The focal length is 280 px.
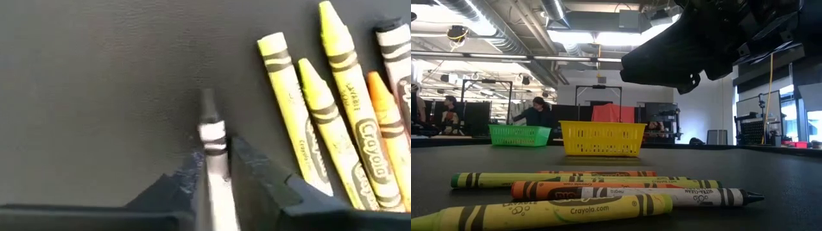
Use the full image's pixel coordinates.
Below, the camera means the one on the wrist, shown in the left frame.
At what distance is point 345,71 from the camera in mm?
99

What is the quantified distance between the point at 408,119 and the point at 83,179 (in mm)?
123

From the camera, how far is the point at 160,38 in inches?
3.76

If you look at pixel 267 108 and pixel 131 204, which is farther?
pixel 267 108

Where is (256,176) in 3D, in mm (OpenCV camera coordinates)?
(13, 16, 74)

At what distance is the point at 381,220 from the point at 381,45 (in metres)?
0.08

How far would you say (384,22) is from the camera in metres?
0.10

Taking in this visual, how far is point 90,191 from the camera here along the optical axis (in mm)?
109

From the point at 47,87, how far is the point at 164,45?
1.76 inches

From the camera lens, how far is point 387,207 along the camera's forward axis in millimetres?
115

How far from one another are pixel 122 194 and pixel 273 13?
0.293ft

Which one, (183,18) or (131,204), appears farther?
(183,18)

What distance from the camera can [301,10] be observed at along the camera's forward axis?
0.323 ft

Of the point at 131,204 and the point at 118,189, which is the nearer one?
the point at 131,204

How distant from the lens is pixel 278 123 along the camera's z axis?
0.360 ft

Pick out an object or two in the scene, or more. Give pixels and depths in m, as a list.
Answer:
- grey crayon (211, 136): 0.104 m

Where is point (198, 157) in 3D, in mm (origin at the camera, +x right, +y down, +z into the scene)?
(-3, 13, 88)

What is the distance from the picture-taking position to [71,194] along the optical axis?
109 mm
